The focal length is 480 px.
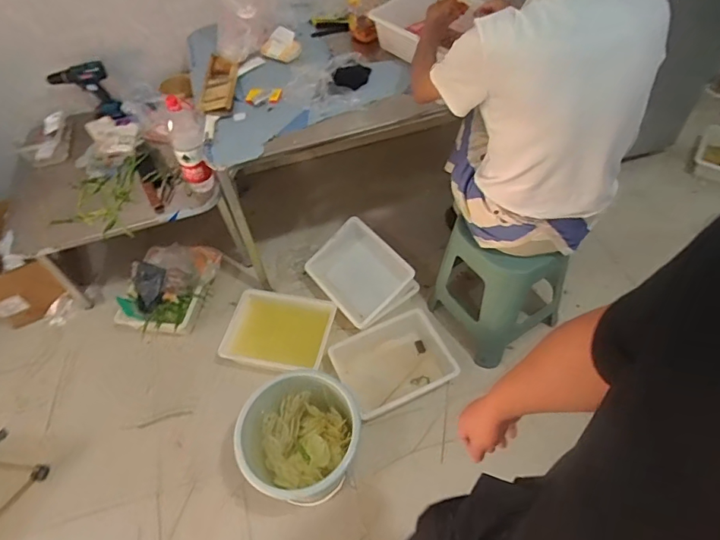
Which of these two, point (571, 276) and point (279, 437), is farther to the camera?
point (571, 276)

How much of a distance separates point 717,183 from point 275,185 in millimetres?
1620

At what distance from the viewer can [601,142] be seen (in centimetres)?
93.7

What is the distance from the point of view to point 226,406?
157.7 cm

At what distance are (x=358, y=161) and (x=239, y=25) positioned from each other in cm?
80.0

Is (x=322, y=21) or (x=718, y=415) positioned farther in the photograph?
(x=322, y=21)

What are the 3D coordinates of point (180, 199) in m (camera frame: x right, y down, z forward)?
(-0.556, -0.218, 1.477)

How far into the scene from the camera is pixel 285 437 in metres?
1.346

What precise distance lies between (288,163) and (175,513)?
4.368 feet

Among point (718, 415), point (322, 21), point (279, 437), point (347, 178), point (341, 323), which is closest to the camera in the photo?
point (718, 415)

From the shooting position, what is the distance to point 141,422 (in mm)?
1583

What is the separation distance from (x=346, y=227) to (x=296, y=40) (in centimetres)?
61.0

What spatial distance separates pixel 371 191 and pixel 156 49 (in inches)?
38.94

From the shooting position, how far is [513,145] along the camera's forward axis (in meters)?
0.972

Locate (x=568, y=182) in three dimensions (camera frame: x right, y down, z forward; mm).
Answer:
(434, -183, 992)

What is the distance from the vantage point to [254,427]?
4.330ft

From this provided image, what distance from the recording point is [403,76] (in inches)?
54.61

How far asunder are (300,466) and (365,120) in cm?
95.2

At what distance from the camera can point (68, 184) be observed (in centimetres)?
150.4

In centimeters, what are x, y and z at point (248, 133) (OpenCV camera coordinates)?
(-30.2, -37.0, 129.3)

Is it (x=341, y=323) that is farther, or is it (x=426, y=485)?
(x=341, y=323)

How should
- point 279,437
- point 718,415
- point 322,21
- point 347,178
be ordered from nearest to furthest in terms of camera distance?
point 718,415
point 279,437
point 322,21
point 347,178

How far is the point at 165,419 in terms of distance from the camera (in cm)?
158.8
